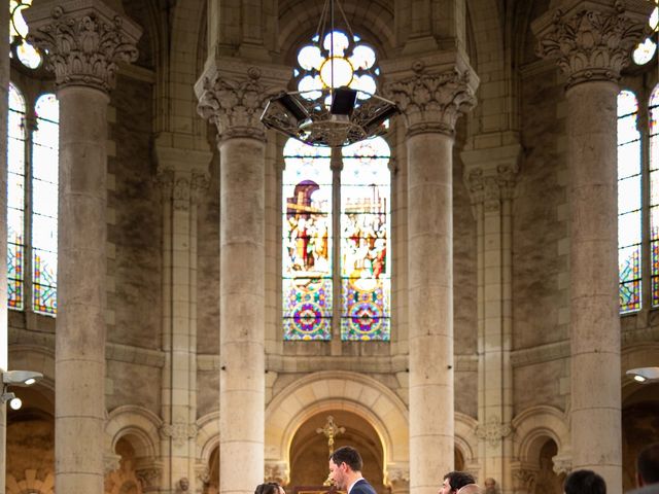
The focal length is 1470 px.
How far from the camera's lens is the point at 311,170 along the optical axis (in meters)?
28.8

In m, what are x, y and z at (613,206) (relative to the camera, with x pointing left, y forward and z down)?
(-3.87, 20.11, -0.56)

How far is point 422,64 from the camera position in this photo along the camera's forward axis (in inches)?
855

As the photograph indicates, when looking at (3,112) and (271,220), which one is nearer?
(3,112)

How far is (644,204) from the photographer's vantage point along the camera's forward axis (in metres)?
26.4

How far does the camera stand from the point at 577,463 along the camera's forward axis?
1958 centimetres

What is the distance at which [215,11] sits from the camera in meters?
22.3

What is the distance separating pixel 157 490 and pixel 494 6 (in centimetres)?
1109

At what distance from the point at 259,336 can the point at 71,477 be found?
3556mm

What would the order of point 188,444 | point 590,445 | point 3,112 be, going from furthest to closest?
point 188,444, point 590,445, point 3,112

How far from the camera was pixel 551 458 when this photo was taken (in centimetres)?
2708

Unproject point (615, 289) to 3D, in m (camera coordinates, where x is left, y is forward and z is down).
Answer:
(-3.85, 19.84, 0.58)

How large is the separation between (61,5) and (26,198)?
6629mm

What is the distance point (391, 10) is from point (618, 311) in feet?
35.9

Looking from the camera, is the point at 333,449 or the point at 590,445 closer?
the point at 590,445

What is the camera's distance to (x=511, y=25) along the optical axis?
2850 centimetres

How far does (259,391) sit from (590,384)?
4.62m

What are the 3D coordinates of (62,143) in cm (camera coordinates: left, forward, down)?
(370, 2038, -143)

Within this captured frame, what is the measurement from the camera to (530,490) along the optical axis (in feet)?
86.7

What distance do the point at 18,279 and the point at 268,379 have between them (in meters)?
4.92

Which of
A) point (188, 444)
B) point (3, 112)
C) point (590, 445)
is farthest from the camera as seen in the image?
point (188, 444)

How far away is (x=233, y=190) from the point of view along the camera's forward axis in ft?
70.6

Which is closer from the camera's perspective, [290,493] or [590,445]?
[590,445]
